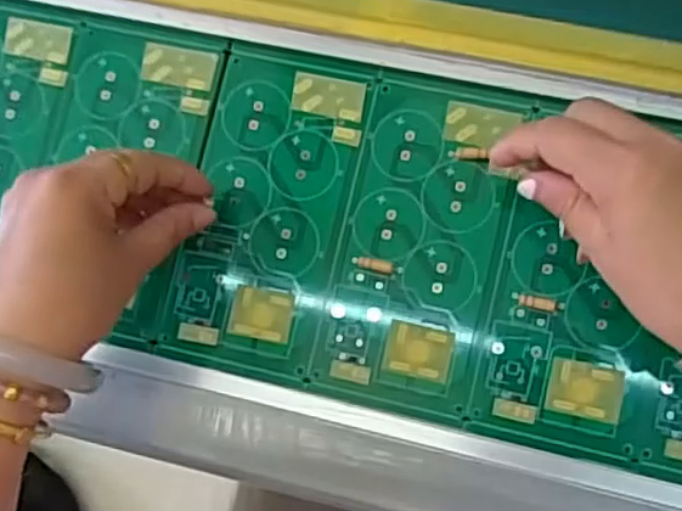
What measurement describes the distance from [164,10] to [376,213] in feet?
0.501

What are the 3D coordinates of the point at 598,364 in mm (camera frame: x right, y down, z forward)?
(121, 51, 366)

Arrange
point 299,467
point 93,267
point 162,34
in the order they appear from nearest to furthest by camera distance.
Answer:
point 93,267 < point 299,467 < point 162,34

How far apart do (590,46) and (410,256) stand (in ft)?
0.432

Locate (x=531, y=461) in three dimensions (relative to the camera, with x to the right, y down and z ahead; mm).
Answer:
(89, 96, 364)

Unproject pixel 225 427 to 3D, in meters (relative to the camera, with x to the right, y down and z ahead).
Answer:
(-0.054, 0.082, 0.386)

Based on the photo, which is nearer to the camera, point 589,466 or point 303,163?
point 589,466

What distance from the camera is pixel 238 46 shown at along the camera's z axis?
424mm

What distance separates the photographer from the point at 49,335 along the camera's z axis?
0.336 meters

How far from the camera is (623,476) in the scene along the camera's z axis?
1.160 ft

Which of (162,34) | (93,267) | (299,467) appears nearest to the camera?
(93,267)

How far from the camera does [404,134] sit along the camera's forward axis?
0.400m

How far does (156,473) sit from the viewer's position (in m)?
0.609

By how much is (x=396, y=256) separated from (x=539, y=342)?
8.0cm

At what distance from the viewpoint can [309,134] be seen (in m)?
0.410

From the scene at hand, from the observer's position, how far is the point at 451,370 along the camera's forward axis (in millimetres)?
379

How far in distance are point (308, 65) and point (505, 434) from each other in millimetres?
208

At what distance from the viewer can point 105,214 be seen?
345mm

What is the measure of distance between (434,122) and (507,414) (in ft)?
0.480

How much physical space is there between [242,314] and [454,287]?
10.6 centimetres

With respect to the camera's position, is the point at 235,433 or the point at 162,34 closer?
the point at 235,433

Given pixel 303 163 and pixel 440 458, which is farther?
pixel 303 163

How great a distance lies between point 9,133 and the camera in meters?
0.443
